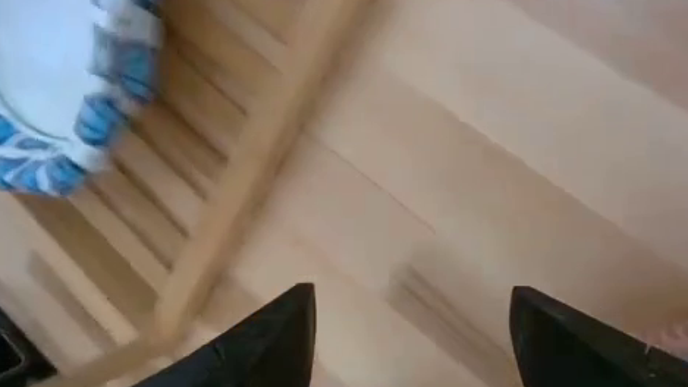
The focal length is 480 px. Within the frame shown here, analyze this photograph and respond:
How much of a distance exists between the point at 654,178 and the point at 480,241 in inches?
2.09

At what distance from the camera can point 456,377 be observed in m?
0.16

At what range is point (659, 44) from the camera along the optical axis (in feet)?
0.40

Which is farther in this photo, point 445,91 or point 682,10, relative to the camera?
point 445,91

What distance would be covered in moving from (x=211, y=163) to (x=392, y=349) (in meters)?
0.11

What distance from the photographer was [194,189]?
22.1 cm

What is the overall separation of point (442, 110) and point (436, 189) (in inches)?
1.02

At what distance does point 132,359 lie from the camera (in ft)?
0.79

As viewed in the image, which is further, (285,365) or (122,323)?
(122,323)

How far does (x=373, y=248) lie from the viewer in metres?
0.17

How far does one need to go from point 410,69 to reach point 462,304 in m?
0.08

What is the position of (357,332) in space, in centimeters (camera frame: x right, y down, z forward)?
(0.5, 5.4, 18.2)

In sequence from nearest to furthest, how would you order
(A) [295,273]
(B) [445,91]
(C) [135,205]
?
1. (B) [445,91]
2. (A) [295,273]
3. (C) [135,205]

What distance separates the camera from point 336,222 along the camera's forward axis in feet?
0.59

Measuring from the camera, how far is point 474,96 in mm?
149

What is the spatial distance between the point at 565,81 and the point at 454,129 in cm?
3.6

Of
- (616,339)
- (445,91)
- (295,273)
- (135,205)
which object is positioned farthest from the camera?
(135,205)

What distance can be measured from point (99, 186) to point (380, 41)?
17.6cm

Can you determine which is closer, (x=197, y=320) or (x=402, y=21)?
(x=402, y=21)

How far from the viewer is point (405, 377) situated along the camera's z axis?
0.17m

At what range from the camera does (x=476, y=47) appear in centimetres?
14.7

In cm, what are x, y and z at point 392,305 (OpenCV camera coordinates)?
(1.8, 4.1, 17.3)

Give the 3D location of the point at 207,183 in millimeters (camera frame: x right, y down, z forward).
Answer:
(-60, -4, 217)
